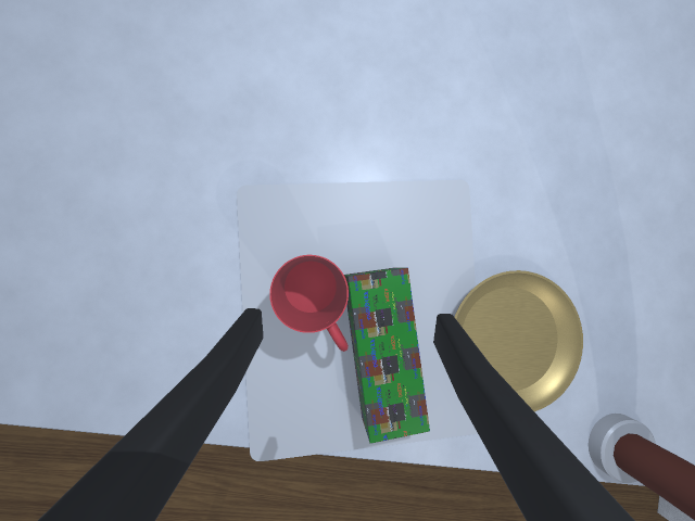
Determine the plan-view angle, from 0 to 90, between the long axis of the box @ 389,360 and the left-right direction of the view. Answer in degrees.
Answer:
82
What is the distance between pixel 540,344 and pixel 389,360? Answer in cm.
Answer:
24.6
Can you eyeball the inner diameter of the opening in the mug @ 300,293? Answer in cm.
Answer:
7.5
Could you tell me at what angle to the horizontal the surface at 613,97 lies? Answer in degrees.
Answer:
0
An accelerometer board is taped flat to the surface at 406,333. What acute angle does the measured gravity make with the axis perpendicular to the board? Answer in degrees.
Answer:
0
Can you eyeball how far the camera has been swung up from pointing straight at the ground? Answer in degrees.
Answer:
7
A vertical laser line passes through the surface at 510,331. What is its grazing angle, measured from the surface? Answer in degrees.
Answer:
90
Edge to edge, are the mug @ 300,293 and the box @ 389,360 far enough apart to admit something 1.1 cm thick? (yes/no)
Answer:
No
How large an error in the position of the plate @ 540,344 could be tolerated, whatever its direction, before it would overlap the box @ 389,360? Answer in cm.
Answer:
5.5
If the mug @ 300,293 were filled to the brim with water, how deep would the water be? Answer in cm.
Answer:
10.0
